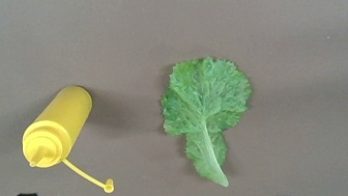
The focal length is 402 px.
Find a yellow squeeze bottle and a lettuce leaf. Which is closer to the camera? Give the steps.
Yellow squeeze bottle: pixel (58, 125), depth ~ 39.2 cm
Lettuce leaf: pixel (205, 105), depth ~ 52.1 cm
Compare the depths: 39.2 < 52.1
Answer: yellow squeeze bottle
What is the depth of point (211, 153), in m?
0.521
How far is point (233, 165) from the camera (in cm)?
56.5
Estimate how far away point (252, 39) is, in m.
0.527
